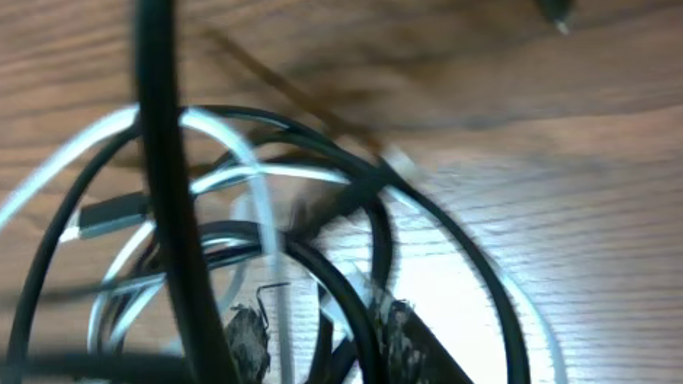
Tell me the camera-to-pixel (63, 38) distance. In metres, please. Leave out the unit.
0.208
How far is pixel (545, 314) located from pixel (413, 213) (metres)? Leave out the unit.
0.062
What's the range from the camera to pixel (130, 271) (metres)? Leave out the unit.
0.228
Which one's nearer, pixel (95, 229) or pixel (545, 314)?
pixel (545, 314)
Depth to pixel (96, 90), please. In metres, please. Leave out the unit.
0.210
